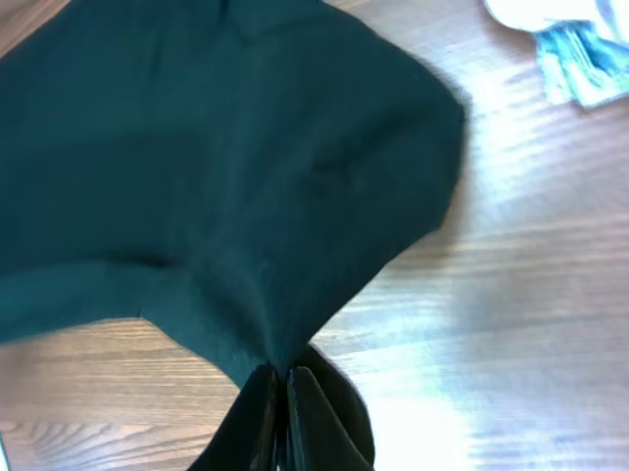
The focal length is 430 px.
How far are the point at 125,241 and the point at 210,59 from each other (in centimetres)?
21.5

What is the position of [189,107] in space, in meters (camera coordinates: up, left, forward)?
(0.132, 0.130, 0.429)

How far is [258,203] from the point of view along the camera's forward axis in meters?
0.395

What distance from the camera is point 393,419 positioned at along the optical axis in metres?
0.390

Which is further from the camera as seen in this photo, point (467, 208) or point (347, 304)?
point (347, 304)

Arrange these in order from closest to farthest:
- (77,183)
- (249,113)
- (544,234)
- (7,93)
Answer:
1. (544,234)
2. (249,113)
3. (77,183)
4. (7,93)

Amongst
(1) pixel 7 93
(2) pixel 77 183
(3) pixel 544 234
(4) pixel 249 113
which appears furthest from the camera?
(1) pixel 7 93

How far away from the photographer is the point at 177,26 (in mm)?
427

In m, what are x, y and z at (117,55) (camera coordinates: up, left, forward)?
(0.201, 0.220, 0.454)

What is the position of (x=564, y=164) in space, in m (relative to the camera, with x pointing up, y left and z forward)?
(0.053, -0.185, 0.329)

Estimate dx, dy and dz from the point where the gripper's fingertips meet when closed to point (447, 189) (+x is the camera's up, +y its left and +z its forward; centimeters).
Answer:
(7.2, -11.5, 26.1)

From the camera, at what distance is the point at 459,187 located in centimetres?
35.6

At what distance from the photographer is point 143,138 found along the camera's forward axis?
0.452m

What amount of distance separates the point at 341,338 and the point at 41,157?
1.394ft

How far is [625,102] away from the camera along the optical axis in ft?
1.030

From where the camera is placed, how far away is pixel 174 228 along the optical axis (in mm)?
441

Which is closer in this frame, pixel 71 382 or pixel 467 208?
pixel 467 208

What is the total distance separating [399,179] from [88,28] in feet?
1.295

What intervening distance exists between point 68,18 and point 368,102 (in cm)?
38.3

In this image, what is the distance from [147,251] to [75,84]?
223mm

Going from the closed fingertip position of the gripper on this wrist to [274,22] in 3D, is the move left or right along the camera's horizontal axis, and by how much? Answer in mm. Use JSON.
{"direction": "left", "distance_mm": 29}

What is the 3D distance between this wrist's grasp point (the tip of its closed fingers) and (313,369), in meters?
0.327

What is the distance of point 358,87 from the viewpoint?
360 mm

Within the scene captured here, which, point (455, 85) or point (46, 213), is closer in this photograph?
point (455, 85)

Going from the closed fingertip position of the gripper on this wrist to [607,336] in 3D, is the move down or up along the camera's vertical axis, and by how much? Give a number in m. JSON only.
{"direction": "down", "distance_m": 0.041}

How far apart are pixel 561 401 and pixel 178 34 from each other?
0.480 meters

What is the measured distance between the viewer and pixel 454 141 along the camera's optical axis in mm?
351
